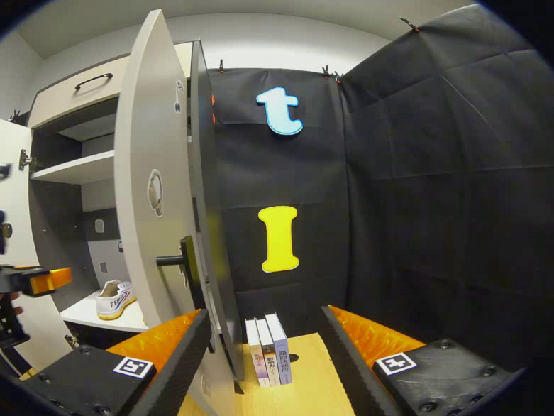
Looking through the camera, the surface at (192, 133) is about forty centimetres away.
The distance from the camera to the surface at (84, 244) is fifty-eight centimetres.
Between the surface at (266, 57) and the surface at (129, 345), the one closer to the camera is the surface at (129, 345).
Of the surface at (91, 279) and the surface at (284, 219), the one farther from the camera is the surface at (284, 219).
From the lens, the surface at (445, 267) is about fifty-seven centimetres away.
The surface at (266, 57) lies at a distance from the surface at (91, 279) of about one hundred forty-seven centimetres.
